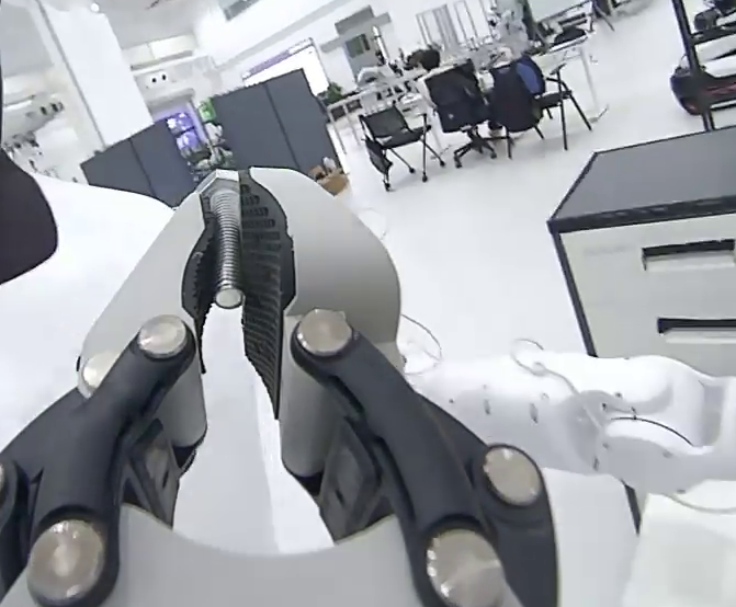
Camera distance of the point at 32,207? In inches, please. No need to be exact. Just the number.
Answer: 12
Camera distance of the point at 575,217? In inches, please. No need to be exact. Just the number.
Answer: 33
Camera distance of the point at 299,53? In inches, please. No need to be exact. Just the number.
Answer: 223
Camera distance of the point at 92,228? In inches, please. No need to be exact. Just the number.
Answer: 13
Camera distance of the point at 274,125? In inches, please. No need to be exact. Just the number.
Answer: 147
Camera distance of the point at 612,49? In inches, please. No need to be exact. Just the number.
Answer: 164
